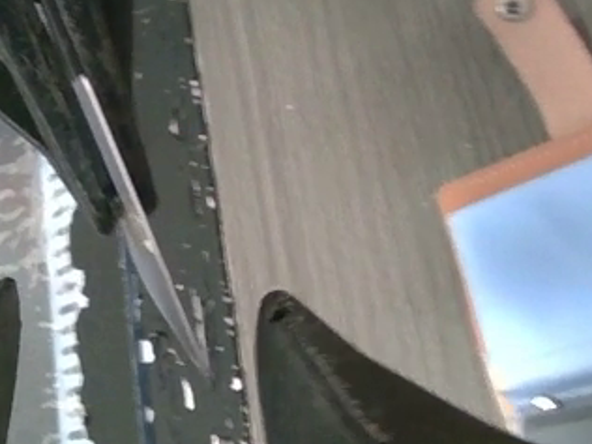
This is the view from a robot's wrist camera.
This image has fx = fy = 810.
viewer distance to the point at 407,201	309 mm
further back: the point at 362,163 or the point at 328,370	The point at 362,163
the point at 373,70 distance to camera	325 mm
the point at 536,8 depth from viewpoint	270 mm
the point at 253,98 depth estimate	362 mm
